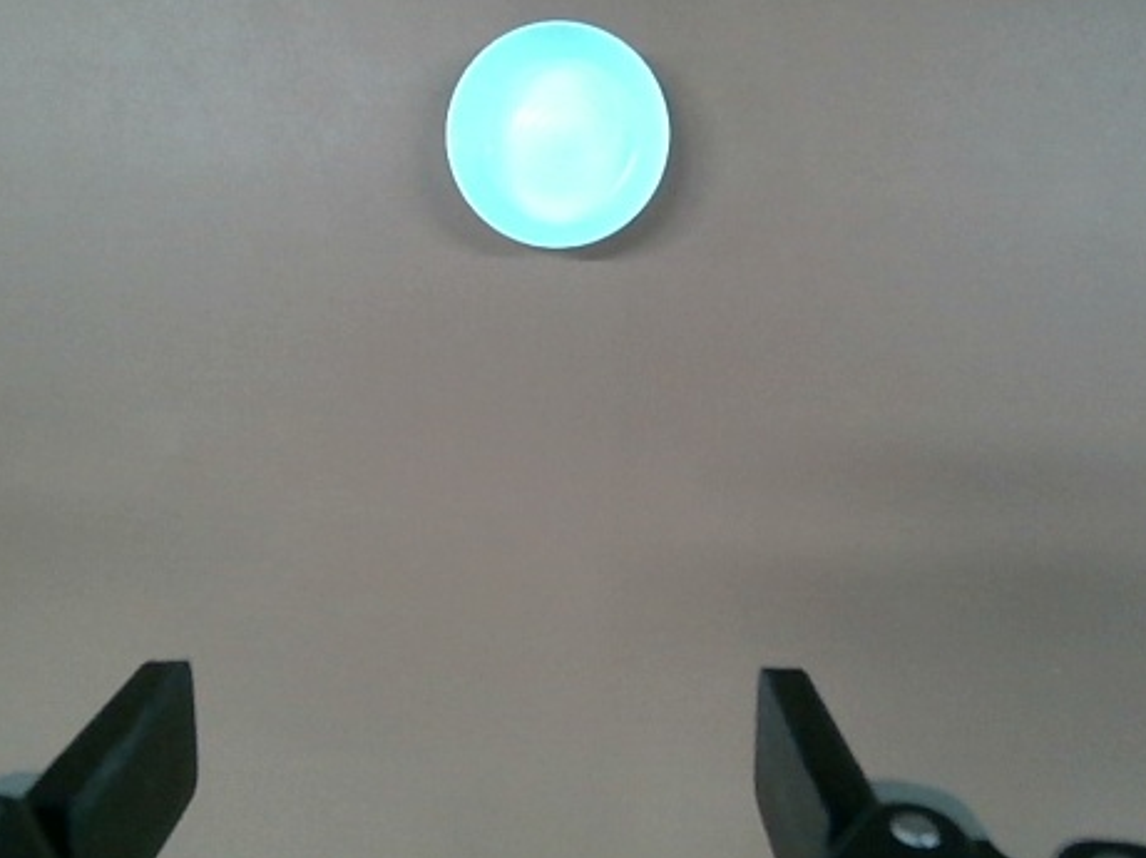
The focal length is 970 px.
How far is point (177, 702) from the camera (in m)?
0.144
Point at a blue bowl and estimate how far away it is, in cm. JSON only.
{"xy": [555, 113], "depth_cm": 55.3}
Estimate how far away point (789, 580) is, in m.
0.582
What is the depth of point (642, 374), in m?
0.573
